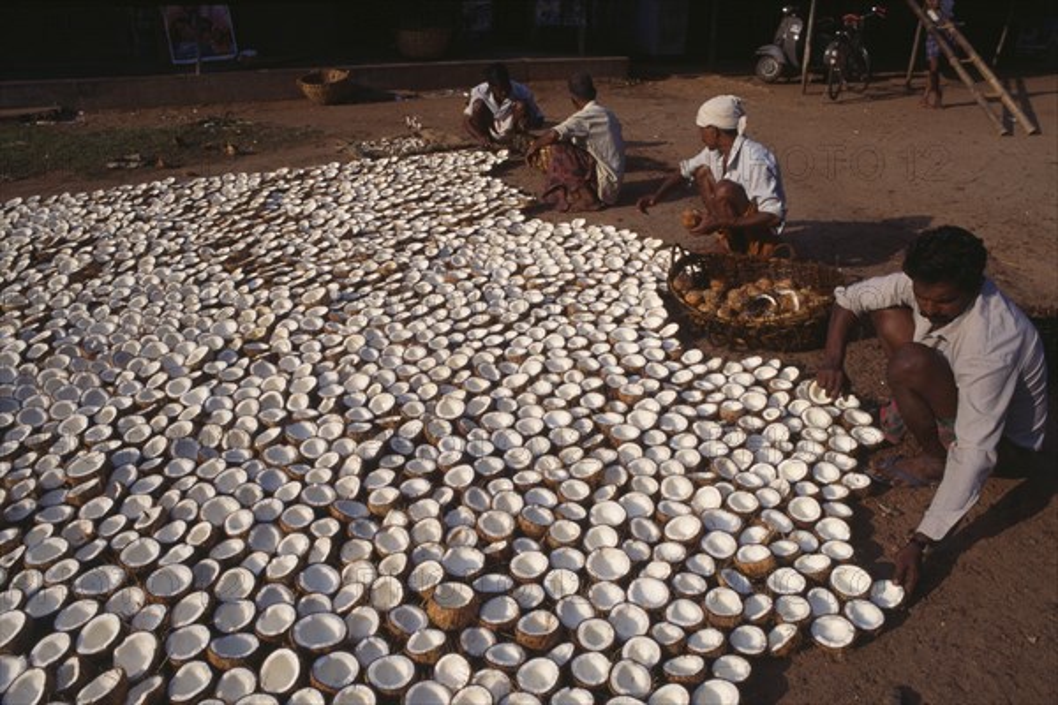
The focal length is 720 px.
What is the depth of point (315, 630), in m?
2.211
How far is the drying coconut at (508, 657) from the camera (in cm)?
214.3
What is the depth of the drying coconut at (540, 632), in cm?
219.7
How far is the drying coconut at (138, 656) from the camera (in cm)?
214.5
